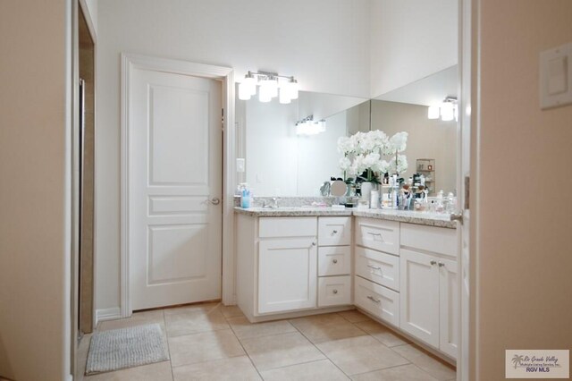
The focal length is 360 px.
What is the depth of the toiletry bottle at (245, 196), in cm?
297.9
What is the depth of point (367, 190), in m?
3.332
